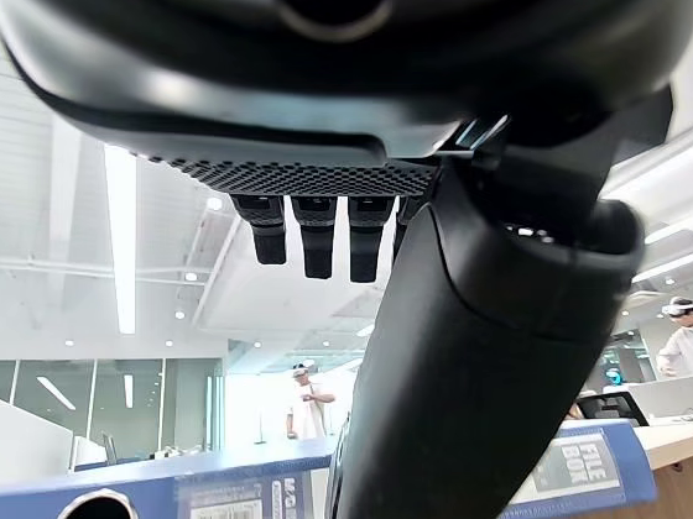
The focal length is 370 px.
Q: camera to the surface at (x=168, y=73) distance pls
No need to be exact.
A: 5 centimetres
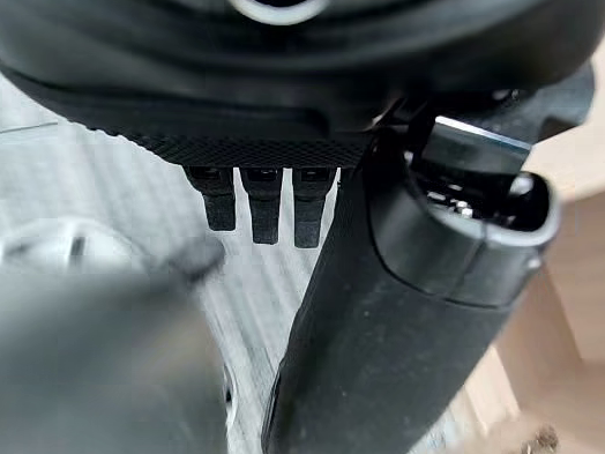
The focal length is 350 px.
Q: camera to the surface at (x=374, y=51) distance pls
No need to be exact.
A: 5 centimetres
